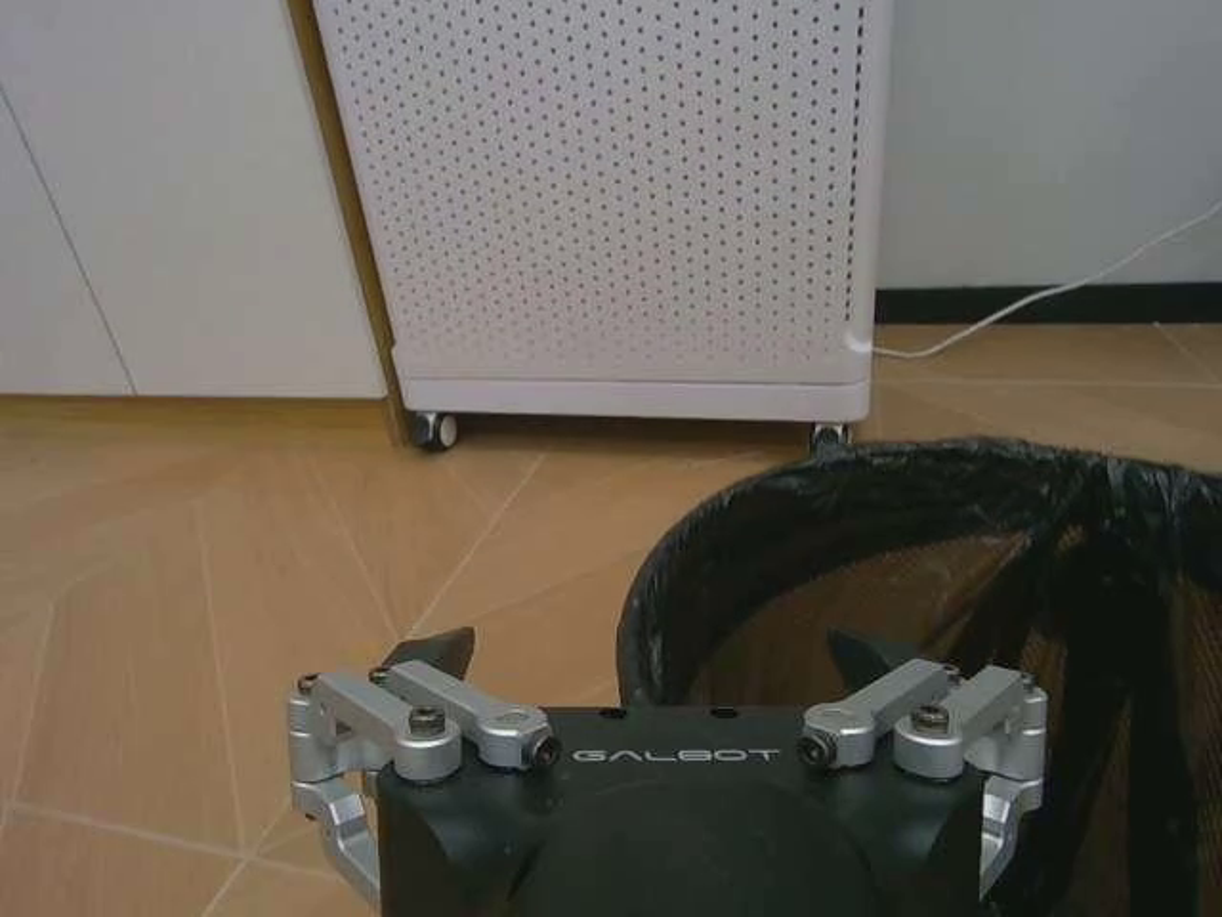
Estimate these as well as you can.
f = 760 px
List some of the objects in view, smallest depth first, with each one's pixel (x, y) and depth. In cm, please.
white perforated metal cabinet: [589, 207], 75.4 cm
white cupboard: [176, 144], 82.8 cm

